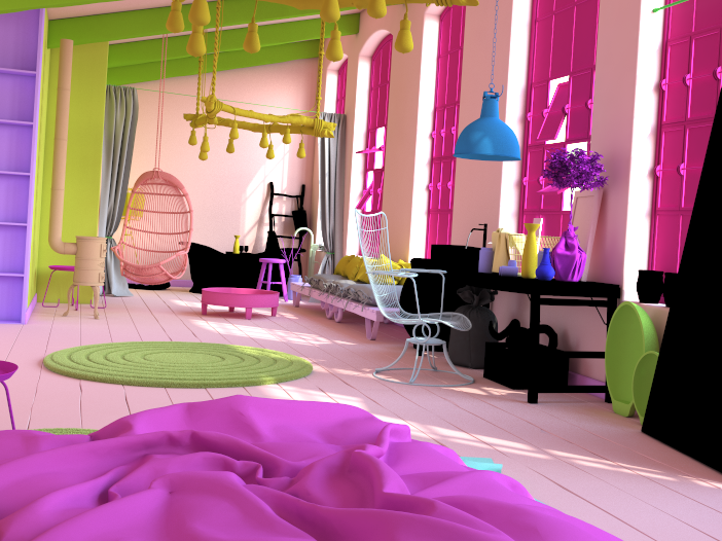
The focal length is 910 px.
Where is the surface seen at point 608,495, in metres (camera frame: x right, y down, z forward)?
(1.07, 0.97, 3.93)

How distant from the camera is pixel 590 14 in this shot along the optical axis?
7.18 metres

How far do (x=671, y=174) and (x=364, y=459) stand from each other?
4390 mm

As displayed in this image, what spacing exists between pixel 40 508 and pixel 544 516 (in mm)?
1182

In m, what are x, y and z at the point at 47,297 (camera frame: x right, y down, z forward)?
(-3.62, 0.31, 10.83)

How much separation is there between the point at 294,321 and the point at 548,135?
3.97 meters

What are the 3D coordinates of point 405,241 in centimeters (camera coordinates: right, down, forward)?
(52, -34, 1051)

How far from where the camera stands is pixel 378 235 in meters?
12.2

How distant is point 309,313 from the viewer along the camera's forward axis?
1141 cm

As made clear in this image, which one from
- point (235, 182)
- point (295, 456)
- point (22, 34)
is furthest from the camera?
point (235, 182)

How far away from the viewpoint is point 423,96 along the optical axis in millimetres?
10333

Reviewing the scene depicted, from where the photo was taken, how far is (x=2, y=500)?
2316mm

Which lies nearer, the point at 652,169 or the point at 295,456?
the point at 295,456

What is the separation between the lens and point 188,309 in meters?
11.1

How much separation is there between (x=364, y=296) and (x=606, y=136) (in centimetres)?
351

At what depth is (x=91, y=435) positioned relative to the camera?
2.87 m

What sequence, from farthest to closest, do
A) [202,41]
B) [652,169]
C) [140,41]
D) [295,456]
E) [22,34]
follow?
[140,41]
[22,34]
[652,169]
[202,41]
[295,456]

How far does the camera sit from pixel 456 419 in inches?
212

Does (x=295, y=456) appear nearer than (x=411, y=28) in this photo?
Yes

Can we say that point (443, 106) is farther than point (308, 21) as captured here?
No

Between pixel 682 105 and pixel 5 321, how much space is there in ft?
20.8

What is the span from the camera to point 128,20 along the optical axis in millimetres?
9951

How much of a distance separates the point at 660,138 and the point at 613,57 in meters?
0.71
